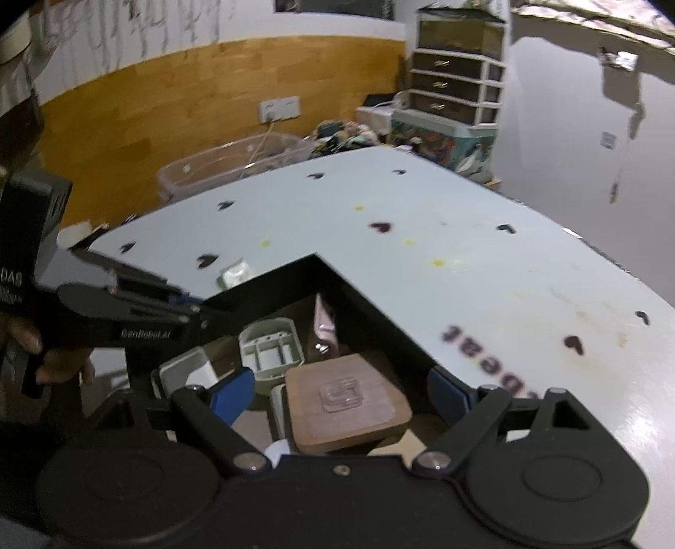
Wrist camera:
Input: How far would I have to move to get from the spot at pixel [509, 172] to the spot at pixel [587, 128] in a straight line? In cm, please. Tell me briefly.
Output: The distance is about 40.6 cm.
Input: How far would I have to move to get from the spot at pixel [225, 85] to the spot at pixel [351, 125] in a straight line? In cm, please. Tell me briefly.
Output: The distance is about 53.7 cm.
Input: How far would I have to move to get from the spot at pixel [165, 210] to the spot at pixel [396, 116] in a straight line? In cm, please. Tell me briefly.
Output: The distance is about 99.5 cm.
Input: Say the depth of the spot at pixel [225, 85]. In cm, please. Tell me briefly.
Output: About 87.6 cm.
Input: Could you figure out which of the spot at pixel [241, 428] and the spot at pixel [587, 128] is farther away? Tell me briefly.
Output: That's the spot at pixel [587, 128].
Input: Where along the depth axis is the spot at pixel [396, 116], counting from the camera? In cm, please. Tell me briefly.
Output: It's 111.3 cm away.
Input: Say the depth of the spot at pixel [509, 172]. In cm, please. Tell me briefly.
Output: Looks like 109.8 cm.
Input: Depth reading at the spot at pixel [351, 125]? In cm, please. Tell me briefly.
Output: Depth: 116.8 cm.
